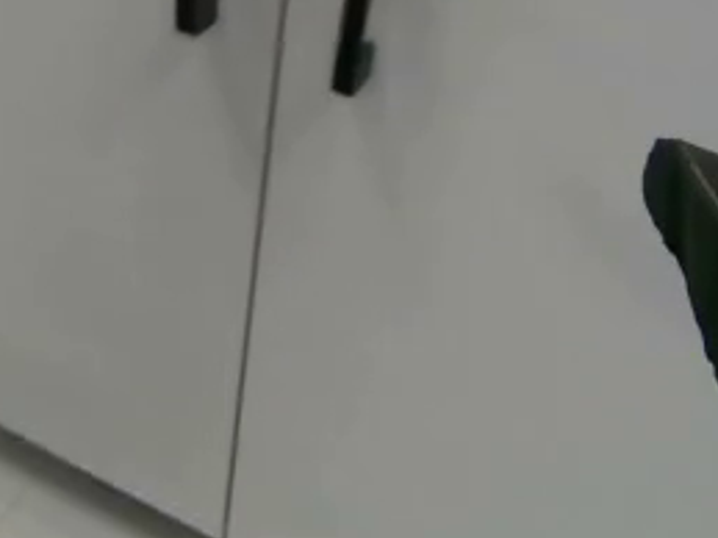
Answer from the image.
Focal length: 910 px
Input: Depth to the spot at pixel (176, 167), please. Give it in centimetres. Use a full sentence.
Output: The spot at pixel (176, 167) appears at a camera distance of 48.5 centimetres.
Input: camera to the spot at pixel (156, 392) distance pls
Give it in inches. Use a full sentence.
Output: The depth of the spot at pixel (156, 392) is 24.5 inches.
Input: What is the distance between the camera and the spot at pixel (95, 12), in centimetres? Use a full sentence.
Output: The estimated depth of the spot at pixel (95, 12) from the camera is 44.0 centimetres.
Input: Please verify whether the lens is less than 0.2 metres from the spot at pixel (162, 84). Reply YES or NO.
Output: NO
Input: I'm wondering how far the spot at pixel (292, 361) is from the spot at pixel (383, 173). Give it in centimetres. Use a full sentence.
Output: The straight-line distance between the spot at pixel (383, 173) and the spot at pixel (292, 361) is 16.0 centimetres.
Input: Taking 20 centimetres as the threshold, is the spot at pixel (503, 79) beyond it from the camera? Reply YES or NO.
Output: YES
